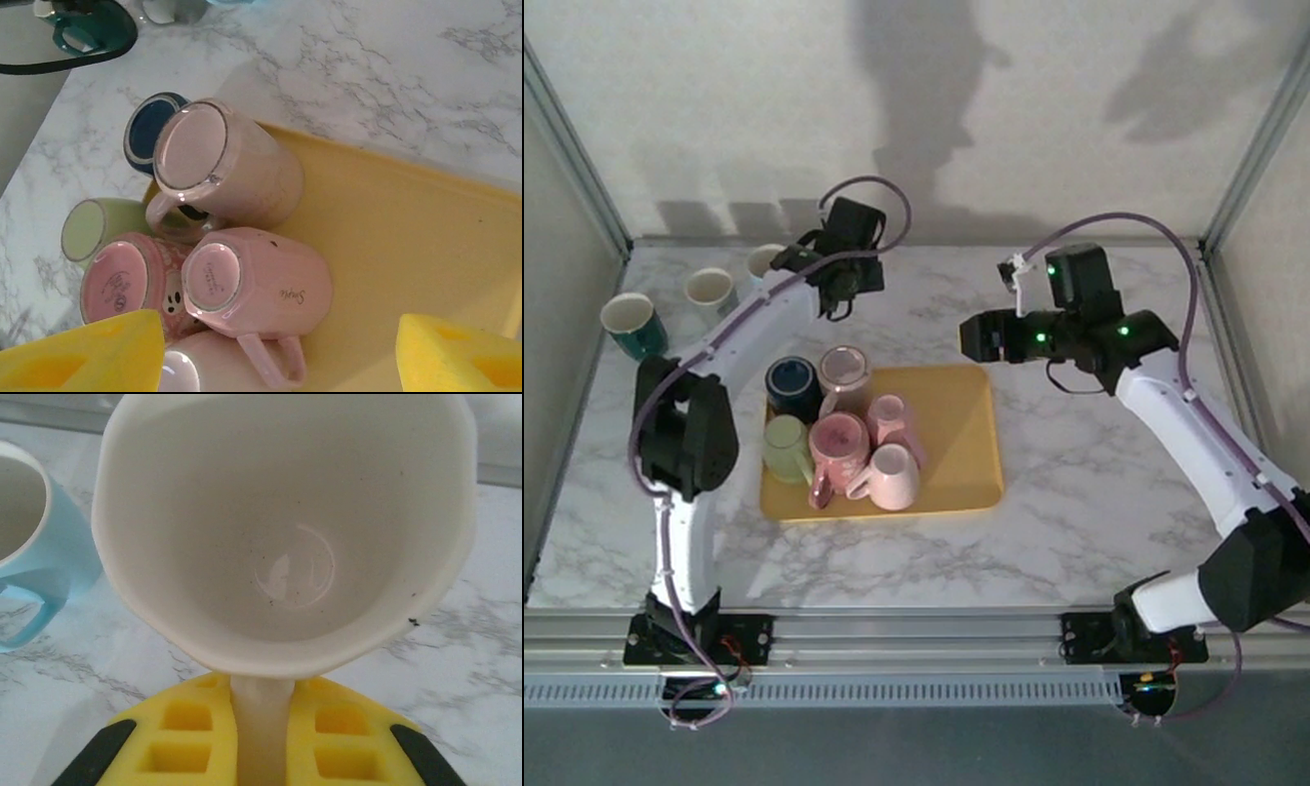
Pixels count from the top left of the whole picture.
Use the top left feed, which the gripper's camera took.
Of the beige-pink mug at (222, 167) and the green mug at (93, 229), which lies nearer to the camera? Answer in JSON.
Answer:
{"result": "beige-pink mug"}
Exceeds 300 millimetres in width: the beige-pink mug at (222, 167)? Answer in JSON.
Answer:
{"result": false}
I need the actual distance from the yellow tray at (442, 234) to the beige-pink mug at (222, 167), not the on-screen one. Use millimeters. Answer in JSON.
Answer:
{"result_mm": 176}
